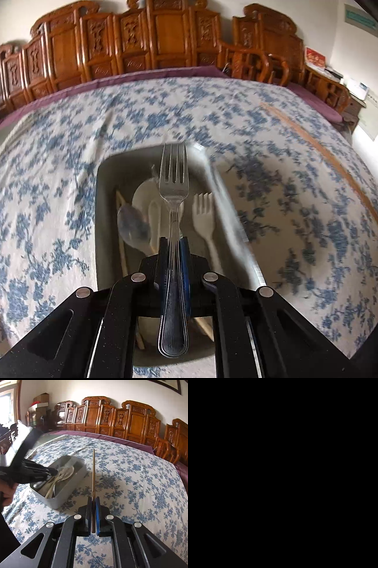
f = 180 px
Tell me the distance between the camera and the white plastic fork at (204, 218). Answer in meters. 0.194 metres
please estimate depth for the point at (285, 202)
Answer in meters. 0.231 metres
Tell me the distance from the viewpoint to the grey tray at (104, 209). Answer in meters. 0.164 metres
Can you tell how far the metal fork at (173, 186) is from the camera? Answer in meters. 0.160 metres
